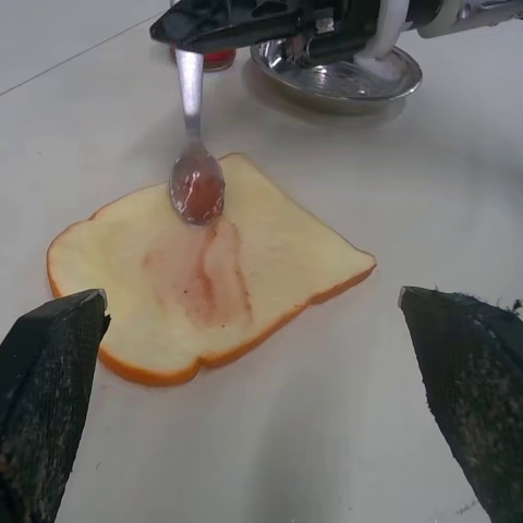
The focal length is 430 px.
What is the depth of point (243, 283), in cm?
19.7
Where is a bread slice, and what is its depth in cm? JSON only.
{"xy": [197, 294], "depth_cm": 19.1}
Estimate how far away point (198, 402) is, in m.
0.169
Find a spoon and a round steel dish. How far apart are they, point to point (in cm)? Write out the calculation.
Spoon: at (197, 182), depth: about 21.3 cm
Round steel dish: at (352, 86), depth: about 34.4 cm
Gap across the image: about 15.6 cm
Depth gap = 34.4 - 21.3 = 13.1 cm
Straight-line distance = sqrt(gap across the image^2 + depth gap^2) = sqrt(15.6^2 + 13.1^2) = 20.4 cm
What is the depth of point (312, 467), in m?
0.157
